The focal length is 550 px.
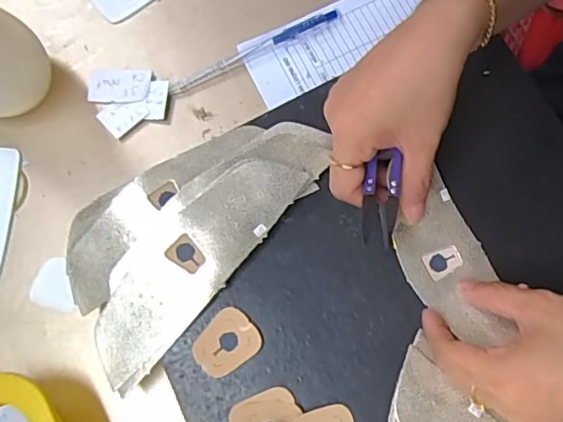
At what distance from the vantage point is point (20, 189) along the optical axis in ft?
1.412

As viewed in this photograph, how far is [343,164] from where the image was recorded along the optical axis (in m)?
0.313

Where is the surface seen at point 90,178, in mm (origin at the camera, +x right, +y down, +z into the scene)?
(-134, -24, 425)

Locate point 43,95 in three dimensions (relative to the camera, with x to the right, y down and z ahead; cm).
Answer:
(-17.2, -8.6, 44.2)

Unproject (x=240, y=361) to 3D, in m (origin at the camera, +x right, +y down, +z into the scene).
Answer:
(-0.023, 0.092, 0.346)

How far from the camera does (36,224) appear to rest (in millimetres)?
421

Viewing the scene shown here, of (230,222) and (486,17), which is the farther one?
(230,222)

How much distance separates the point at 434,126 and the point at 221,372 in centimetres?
19.6

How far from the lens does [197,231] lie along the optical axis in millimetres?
356

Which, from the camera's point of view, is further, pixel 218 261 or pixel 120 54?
pixel 120 54

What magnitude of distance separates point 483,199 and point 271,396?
0.182 m

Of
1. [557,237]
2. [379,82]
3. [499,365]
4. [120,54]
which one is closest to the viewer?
[499,365]

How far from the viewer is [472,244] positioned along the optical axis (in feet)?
1.106

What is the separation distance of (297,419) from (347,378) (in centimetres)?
3.7

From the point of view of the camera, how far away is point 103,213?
37.7 cm

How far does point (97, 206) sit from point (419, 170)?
21.1 centimetres

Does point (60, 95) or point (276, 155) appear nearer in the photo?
point (276, 155)

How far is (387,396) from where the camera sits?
325mm

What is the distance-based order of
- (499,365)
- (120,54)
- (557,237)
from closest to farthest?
1. (499,365)
2. (557,237)
3. (120,54)

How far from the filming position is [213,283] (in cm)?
35.3

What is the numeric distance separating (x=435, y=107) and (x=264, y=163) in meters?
0.116

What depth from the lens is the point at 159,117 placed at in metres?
0.424

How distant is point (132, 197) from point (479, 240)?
0.740ft
